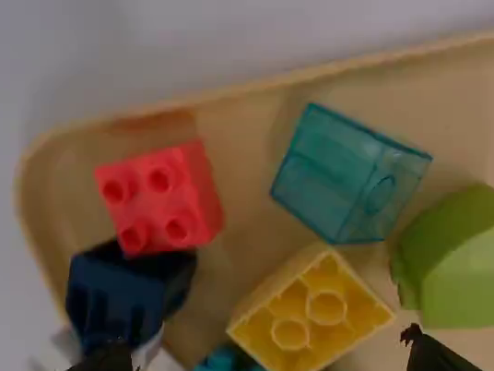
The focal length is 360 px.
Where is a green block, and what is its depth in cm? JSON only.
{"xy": [473, 259], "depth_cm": 10.0}
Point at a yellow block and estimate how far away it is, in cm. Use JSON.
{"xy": [311, 314], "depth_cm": 11.8}
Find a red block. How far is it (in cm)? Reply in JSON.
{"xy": [161, 197], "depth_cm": 11.9}
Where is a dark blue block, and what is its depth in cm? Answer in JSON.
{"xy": [118, 295], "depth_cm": 12.0}
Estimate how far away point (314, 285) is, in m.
0.117
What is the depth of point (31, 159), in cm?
13.5
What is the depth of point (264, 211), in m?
0.136
